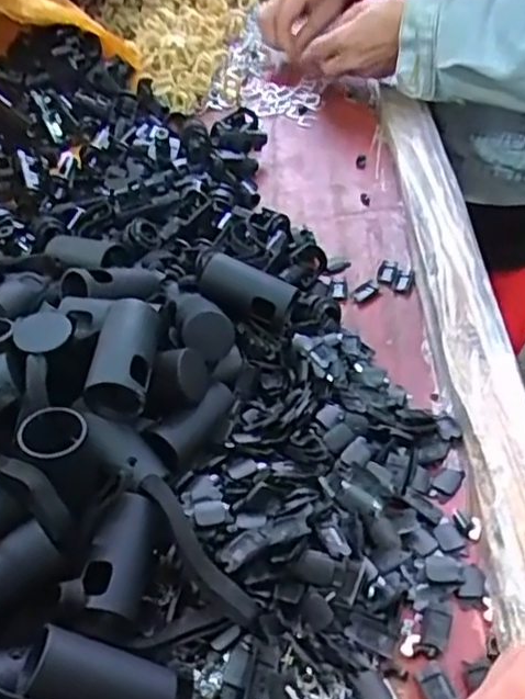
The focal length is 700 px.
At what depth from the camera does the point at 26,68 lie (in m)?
0.769

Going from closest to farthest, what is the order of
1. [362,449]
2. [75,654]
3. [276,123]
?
[75,654] < [362,449] < [276,123]

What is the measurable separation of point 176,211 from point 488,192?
0.342 m

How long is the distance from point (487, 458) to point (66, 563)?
0.753ft

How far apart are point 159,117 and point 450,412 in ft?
1.529

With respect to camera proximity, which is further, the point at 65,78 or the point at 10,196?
the point at 65,78

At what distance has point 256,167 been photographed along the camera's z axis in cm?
65.7

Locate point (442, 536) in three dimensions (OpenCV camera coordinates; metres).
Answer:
(0.096, 0.099, 0.371)

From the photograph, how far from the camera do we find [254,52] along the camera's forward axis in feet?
2.801

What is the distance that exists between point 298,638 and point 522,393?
200 millimetres

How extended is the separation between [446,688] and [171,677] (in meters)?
0.124

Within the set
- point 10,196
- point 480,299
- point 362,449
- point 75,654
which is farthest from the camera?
point 10,196

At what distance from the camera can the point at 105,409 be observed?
36.9 centimetres

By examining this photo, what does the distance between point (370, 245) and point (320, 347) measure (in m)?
0.164

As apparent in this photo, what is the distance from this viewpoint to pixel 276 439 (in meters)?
0.390

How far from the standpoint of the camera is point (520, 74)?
0.590 metres

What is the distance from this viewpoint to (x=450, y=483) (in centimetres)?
39.5

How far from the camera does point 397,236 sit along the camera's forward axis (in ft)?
1.877

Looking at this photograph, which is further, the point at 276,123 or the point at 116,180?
the point at 276,123

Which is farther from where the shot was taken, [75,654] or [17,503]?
[17,503]

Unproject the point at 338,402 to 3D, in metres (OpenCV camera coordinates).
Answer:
(0.046, 0.032, 0.420)

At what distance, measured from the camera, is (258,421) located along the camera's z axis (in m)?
0.400

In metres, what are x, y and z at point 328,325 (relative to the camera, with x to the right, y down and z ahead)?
(0.044, -0.016, 0.469)
